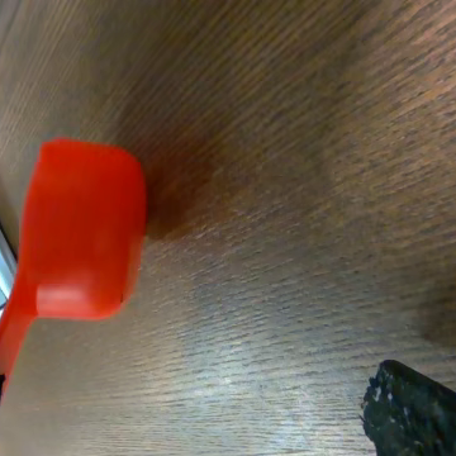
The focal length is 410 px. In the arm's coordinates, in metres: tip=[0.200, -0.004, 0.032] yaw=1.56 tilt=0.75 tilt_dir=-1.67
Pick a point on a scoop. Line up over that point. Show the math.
Scoop: at (84, 217)
Where the gripper would land: (278, 303)
Offset right in the image ≈ -0.039 m
Offset up in the image ≈ 0.029 m
Image right, in the arm's axes = (cos(yaw), sin(yaw)) = (cos(1.56), sin(1.56)) = (0.011, 1.000)
Image up, in the arm's axes = (-sin(yaw), cos(yaw)) = (-1.000, 0.011)
Move = offset right * image right + offset up * image up = -0.039 * (0.011, 1.000) + 0.029 * (-1.000, 0.011) = (-0.029, -0.039) m
Goal = tip + move = (0.200, -0.004) + (-0.029, -0.039) = (0.171, -0.043) m
Length of the move = sqrt((-0.029)^2 + (-0.039)^2) = 0.049 m
Lined up before the move (within 0.02 m)? 0.049 >= 0.02, so no
